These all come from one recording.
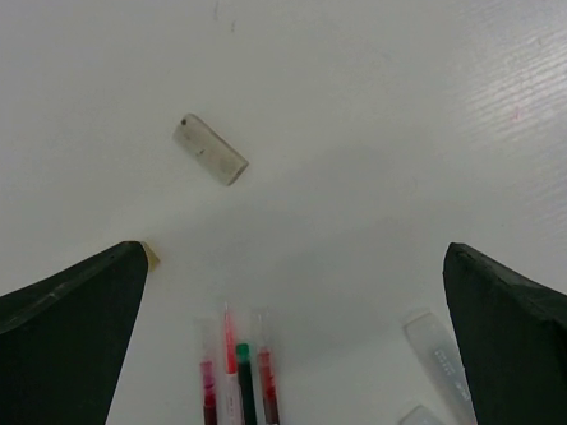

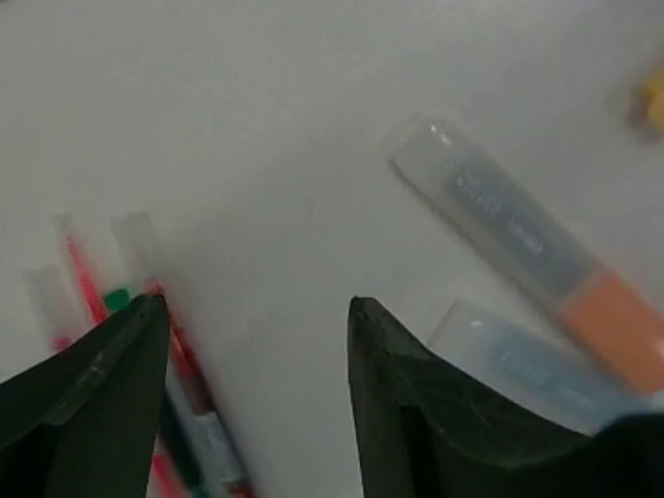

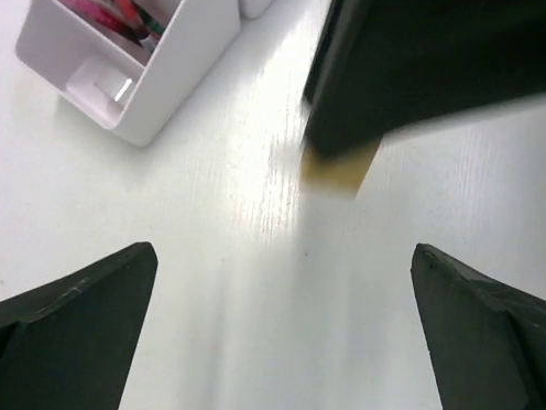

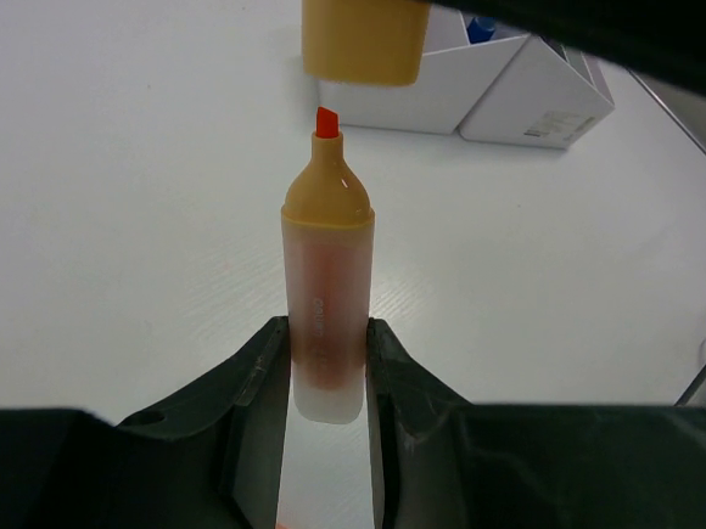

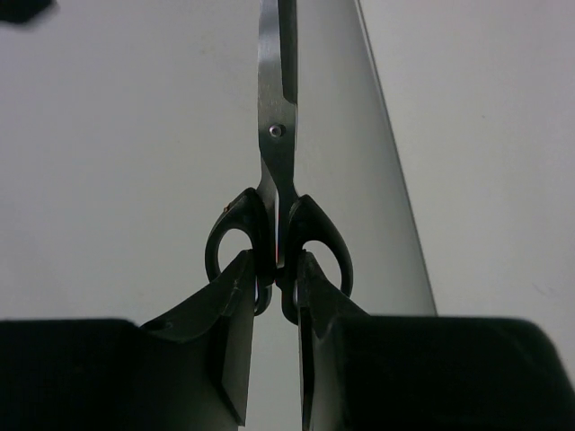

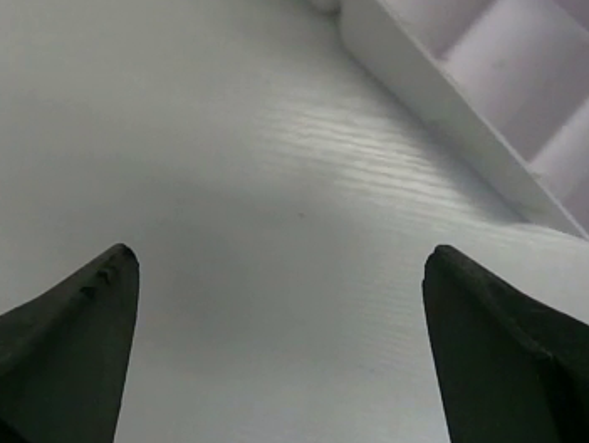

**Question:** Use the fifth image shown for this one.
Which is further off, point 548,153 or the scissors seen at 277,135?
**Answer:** point 548,153

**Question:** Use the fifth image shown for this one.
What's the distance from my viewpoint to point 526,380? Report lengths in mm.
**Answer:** Close to 31 mm.

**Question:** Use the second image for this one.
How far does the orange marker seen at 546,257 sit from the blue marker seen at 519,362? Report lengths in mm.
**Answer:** Around 39 mm.

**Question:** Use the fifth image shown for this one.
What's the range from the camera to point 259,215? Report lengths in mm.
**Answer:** Roughly 136 mm.

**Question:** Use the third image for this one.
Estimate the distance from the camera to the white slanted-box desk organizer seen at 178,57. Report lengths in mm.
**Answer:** I'd estimate 311 mm.

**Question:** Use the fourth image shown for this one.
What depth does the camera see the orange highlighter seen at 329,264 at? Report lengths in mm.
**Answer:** Roughly 118 mm.

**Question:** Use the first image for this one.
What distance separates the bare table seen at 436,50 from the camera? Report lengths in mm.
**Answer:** Somewhere near 298 mm.

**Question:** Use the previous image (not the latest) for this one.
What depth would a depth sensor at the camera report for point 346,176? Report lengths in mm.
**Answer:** The depth is 589 mm.

